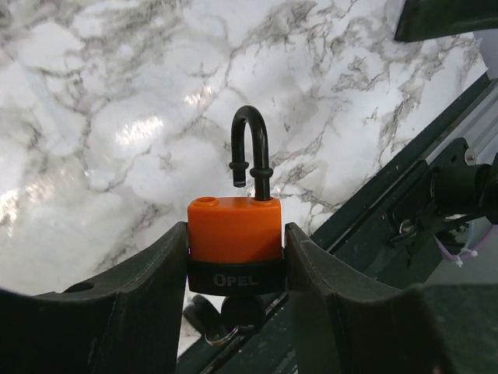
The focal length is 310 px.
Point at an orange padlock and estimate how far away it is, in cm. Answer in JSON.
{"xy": [236, 257], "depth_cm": 13.2}
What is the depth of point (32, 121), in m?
0.216
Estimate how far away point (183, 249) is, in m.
0.124
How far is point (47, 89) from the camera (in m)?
0.222
